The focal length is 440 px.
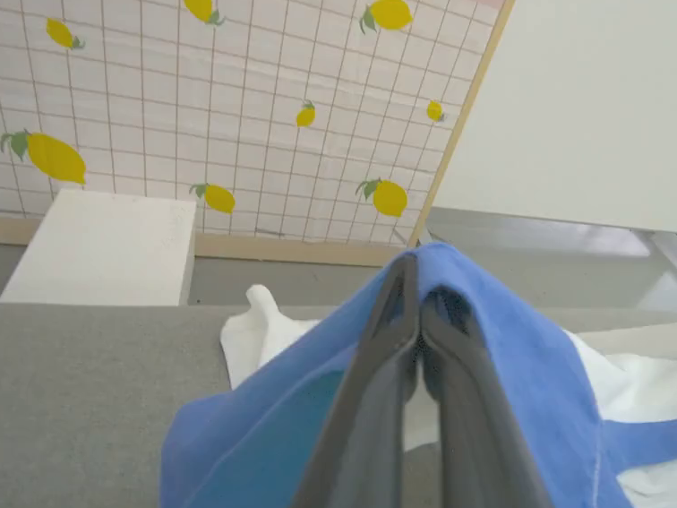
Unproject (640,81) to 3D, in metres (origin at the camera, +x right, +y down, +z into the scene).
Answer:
(0.780, -0.449, 1.026)

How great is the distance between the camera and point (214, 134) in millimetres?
796

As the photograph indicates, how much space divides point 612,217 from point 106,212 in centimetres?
140.7

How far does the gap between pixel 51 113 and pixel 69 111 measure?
2.6cm

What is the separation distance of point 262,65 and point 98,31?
0.757 ft

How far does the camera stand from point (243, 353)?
397 millimetres

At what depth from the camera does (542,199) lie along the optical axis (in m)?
1.25

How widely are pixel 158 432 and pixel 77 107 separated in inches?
24.03

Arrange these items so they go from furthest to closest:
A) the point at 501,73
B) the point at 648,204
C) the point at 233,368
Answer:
1. the point at 648,204
2. the point at 501,73
3. the point at 233,368

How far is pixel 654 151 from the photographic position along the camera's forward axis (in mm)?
1187

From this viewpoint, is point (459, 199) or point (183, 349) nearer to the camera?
point (183, 349)

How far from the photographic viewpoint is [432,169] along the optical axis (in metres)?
0.90

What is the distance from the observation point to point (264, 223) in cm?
93.8

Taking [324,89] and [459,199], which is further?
[459,199]

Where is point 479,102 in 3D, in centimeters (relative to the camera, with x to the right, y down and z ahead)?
(33.4, -36.5, 101.0)

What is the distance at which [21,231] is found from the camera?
2.893 ft

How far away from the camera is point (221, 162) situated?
32.86 inches

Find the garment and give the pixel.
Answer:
[549, 398]
